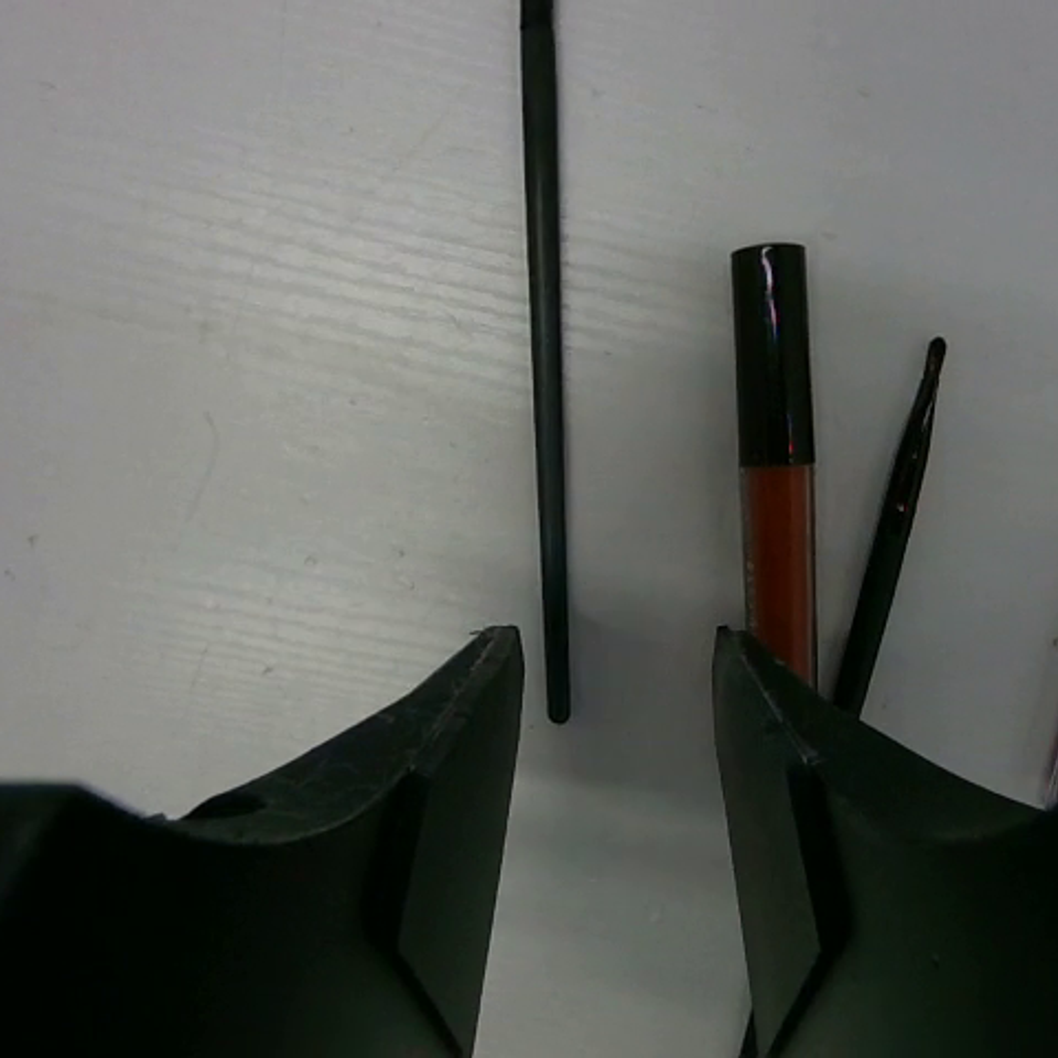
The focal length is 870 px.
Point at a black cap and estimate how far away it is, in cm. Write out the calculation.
Position in the image: (765, 274)
Opposite edges: (767, 245), (777, 463)
Apparent size = √((777 - 767)² + (463 - 245)²) = 218 px
Physical size ≈ 3.7 cm
Distance from the camera = focal length · physical size / apparent size = 870 · 3.7 / 218 = 14.8 cm
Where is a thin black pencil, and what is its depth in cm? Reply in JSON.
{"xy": [549, 221], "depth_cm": 15.5}
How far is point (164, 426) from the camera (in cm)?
16.1
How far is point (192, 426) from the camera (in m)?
0.161
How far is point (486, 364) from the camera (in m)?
0.160
